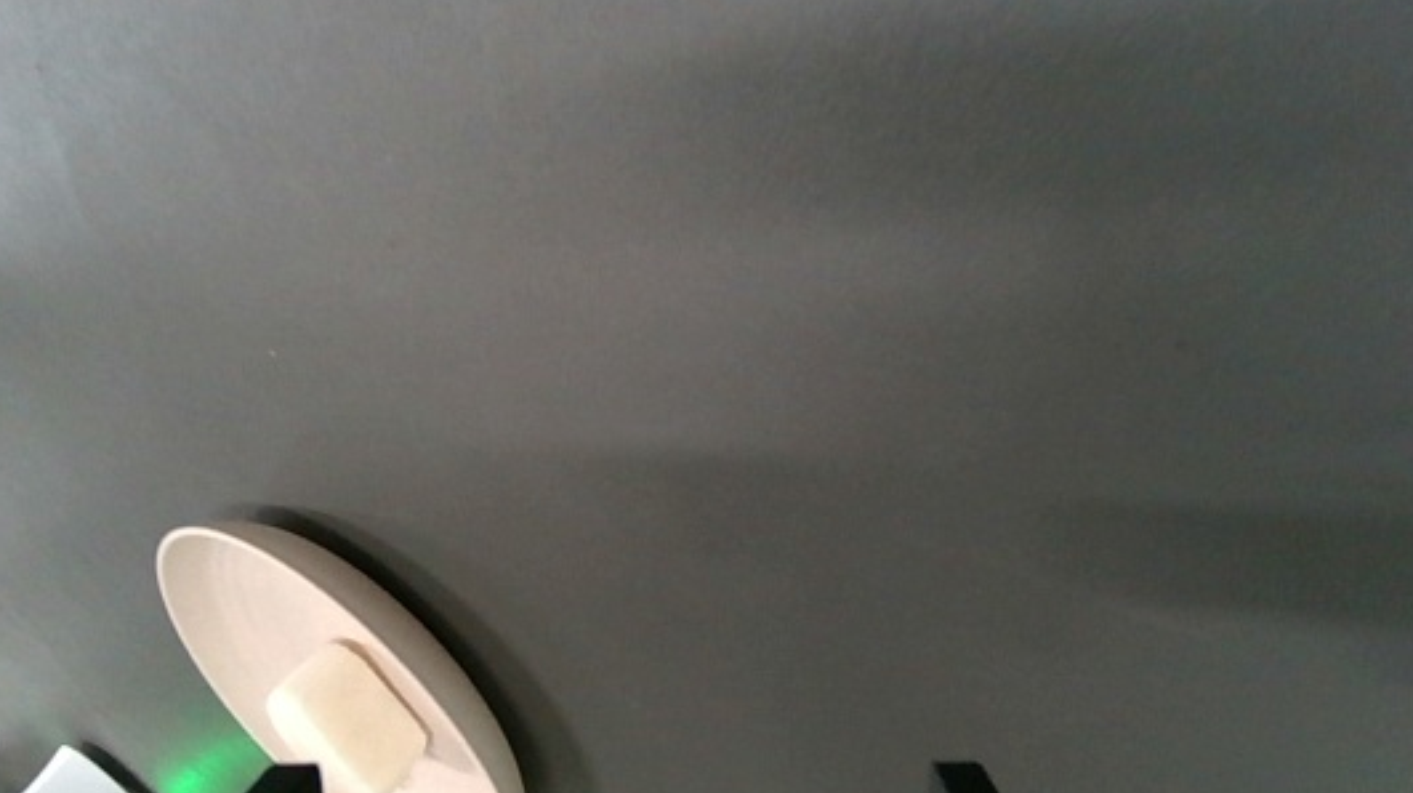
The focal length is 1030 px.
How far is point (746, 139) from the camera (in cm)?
19.5
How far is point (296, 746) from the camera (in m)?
0.41
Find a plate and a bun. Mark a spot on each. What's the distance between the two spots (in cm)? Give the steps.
Plate: at (256, 605), depth ≈ 44.2 cm
Bun: at (355, 725), depth ≈ 40.7 cm
Gap in the image plane ≈ 6.8 cm
Depth gap = 44.2 − 40.7 = 3.5 cm
Distance = √(gap in the image plane² + depth gap²) = √(6.8² + 3.5²) = 7.6 cm
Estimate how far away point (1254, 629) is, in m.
0.20
